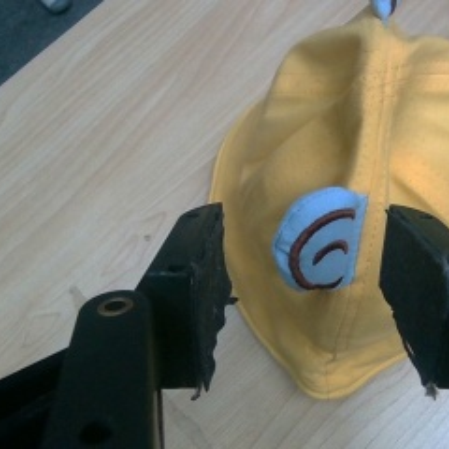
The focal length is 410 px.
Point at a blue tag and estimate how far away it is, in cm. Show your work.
Position in the image: (318, 236)
Edge pixels: (308, 289), (326, 188)
Size in pixels = sqrt((326 - 308)**2 + (289 - 188)**2) = 103 px
Physical size ~ 4.0 cm
Distance from the camera = focal length * physical size / size in pixels = 410 * 4.0 / 103 = 15.9 cm
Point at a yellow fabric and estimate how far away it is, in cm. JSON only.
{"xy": [365, 124], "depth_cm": 15.7}
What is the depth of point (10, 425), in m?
0.060
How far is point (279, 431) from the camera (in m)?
0.242
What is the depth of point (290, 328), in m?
0.227
